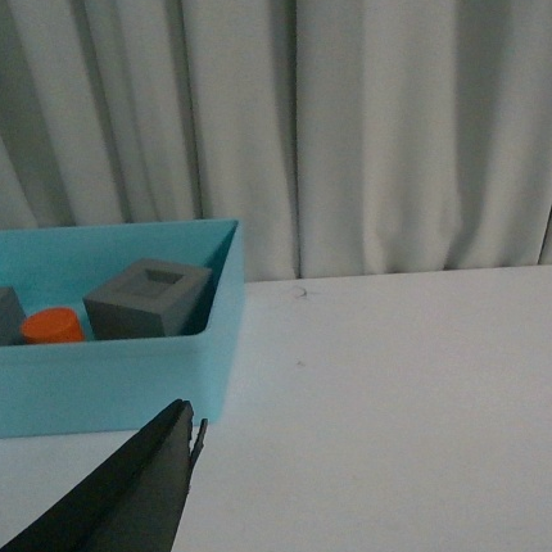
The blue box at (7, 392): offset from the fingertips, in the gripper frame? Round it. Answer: Left: 28 centimeters; down: 21 centimeters; forward: 24 centimeters
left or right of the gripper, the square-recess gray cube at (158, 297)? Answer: Left
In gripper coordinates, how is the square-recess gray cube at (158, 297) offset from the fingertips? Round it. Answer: Left: 18 centimeters; down: 19 centimeters; forward: 35 centimeters
